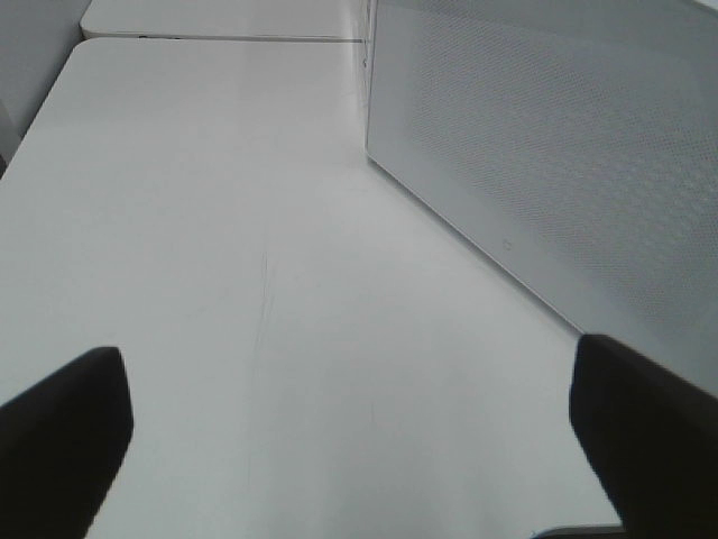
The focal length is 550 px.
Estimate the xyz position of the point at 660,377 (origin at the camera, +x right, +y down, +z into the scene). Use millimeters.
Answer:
(53, 23, 98)

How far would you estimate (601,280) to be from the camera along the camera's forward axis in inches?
14.92

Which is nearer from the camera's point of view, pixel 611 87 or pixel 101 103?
pixel 611 87

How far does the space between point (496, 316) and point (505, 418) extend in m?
0.08

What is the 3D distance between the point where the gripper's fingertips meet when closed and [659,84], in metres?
0.26

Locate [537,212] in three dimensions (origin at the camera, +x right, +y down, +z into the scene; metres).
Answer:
(0.130, -0.023, 0.399)

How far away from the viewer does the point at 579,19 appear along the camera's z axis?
31.1cm

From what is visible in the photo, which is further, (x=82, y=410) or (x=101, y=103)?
(x=101, y=103)

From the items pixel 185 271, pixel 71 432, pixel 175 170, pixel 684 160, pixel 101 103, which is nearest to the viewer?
pixel 71 432

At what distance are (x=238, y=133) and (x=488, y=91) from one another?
0.928 feet

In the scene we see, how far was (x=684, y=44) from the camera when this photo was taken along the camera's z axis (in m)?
0.27

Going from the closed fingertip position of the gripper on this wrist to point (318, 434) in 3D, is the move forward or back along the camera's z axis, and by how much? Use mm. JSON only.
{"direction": "forward", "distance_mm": 240}

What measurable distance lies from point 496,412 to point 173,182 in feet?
1.14

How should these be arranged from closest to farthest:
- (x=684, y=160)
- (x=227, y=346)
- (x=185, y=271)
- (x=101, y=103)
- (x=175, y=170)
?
(x=684, y=160) → (x=227, y=346) → (x=185, y=271) → (x=175, y=170) → (x=101, y=103)

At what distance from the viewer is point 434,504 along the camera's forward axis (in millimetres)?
332

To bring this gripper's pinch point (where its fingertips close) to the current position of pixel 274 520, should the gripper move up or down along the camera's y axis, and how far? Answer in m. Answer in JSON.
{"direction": "down", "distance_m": 0.129}

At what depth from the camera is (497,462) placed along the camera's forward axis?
0.35 metres

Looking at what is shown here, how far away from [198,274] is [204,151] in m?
0.16

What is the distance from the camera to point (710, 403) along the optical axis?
0.09 meters

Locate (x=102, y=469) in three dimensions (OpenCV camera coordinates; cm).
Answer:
(-4.9, 4.4, 10.8)

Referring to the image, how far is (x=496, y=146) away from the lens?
403mm

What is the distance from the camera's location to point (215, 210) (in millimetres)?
496

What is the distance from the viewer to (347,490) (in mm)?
338

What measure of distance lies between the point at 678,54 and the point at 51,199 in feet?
1.62

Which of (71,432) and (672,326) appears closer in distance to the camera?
(71,432)

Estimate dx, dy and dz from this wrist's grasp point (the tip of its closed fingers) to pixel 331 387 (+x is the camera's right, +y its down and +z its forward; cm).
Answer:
(-1.7, 6.7, 26.2)

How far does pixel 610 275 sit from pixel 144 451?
1.058ft
